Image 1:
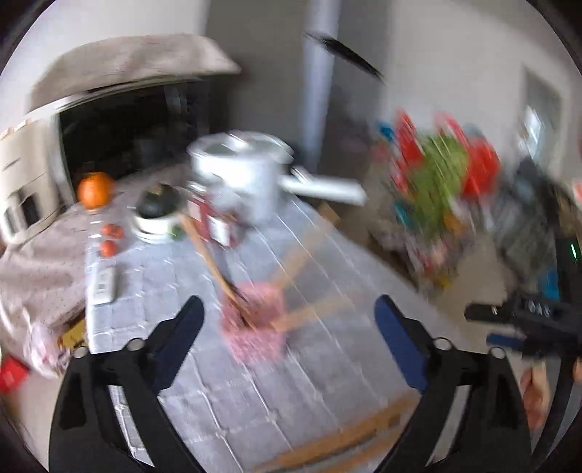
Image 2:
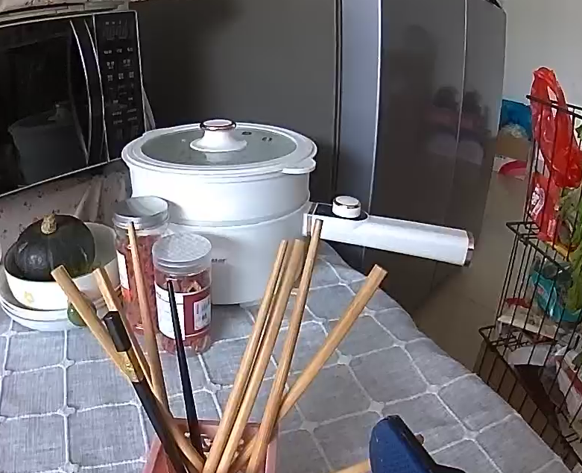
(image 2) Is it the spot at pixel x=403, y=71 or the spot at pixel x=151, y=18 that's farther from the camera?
The spot at pixel x=151, y=18.
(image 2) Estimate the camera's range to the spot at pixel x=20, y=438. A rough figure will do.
About 32 centimetres.
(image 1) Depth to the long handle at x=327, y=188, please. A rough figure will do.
About 53 centimetres.
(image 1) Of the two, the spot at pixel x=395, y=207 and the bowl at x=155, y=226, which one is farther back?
The spot at pixel x=395, y=207.
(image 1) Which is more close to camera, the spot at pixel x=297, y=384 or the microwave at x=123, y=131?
The spot at pixel x=297, y=384.
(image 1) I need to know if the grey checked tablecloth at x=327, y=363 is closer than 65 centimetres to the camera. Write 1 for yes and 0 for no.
1
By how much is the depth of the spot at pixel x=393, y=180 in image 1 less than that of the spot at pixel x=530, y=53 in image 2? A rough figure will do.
166 centimetres.
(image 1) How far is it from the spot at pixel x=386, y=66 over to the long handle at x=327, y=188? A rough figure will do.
About 98 centimetres.
